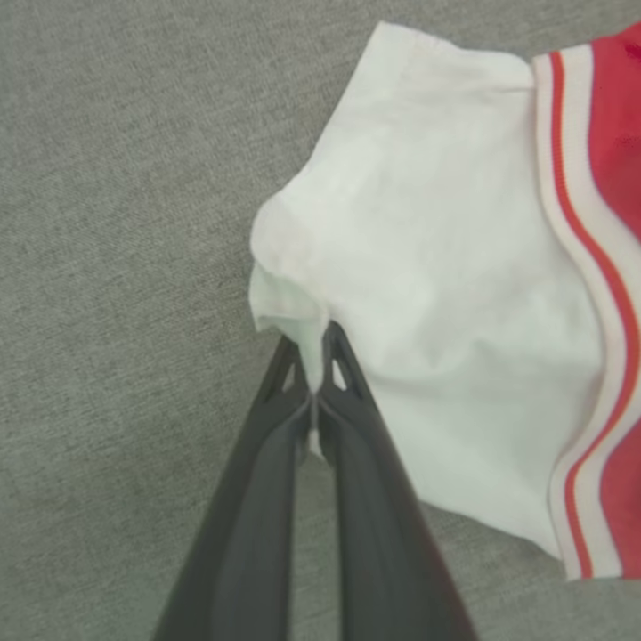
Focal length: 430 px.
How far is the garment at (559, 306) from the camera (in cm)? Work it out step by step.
True span ≈ 15.3 cm
Edge pixels: (559, 52), (559, 556)
Apparent span = 556 − 52 = 504 px
Distance = focal length × true span / apparent span = 430 × 15.3 / 504 = 13.1 cm
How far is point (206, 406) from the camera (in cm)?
12.7
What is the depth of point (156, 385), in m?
0.127
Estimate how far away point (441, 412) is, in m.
0.123
